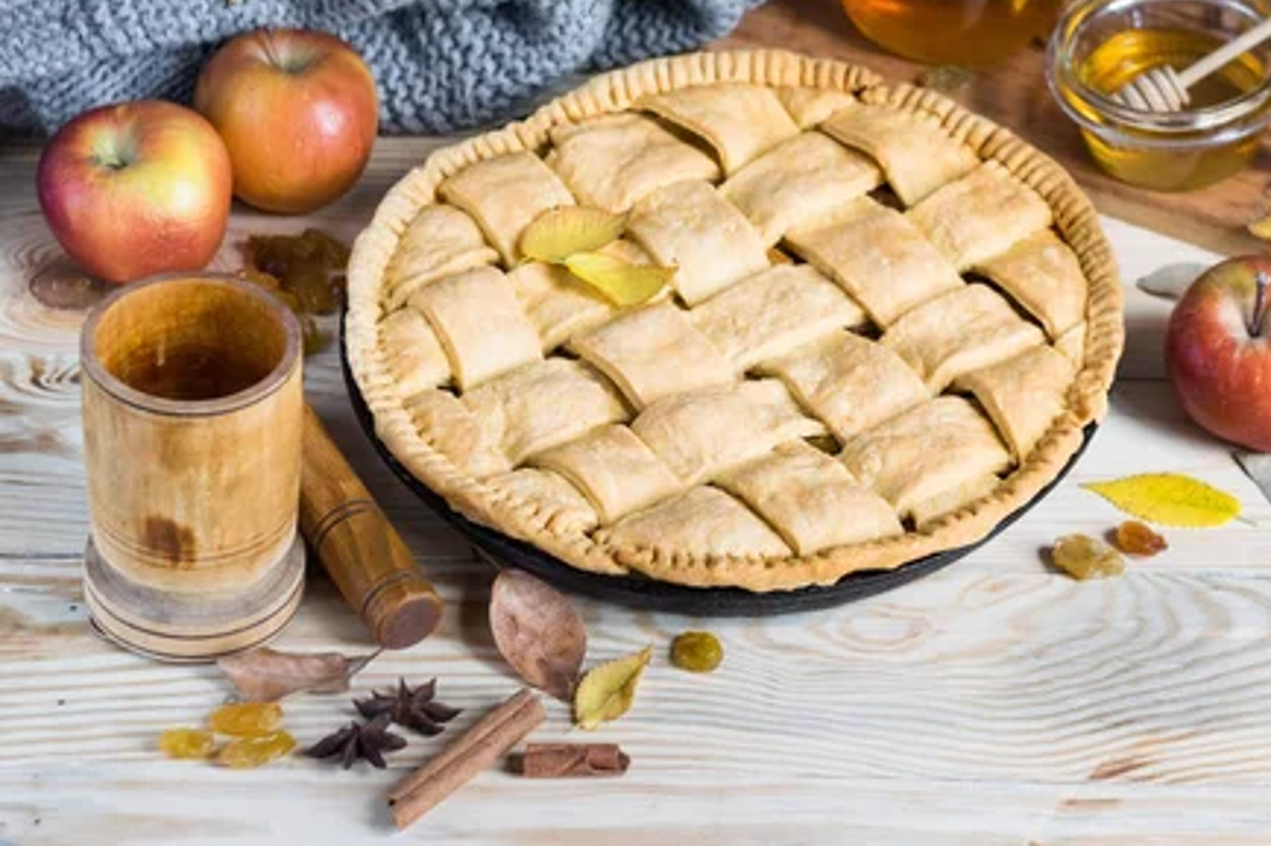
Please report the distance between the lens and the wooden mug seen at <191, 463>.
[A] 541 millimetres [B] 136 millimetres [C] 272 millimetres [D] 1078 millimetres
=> [D]
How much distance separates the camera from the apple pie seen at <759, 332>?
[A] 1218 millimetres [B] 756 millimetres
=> [A]
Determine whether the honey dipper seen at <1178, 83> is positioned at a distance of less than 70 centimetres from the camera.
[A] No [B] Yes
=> [A]
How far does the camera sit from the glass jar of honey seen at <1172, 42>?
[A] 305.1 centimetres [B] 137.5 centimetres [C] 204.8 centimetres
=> [B]
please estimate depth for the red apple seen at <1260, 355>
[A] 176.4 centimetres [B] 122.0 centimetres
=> [B]
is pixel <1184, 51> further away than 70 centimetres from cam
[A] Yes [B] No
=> [A]
